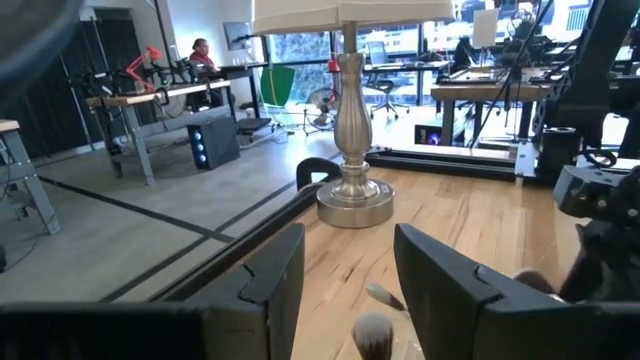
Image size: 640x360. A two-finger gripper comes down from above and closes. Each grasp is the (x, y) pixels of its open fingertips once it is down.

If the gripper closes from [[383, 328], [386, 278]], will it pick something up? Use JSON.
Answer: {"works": true}

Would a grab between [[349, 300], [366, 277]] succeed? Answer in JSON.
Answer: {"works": false, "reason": "misses"}

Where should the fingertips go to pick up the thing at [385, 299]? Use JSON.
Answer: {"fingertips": [[373, 311], [392, 288]]}

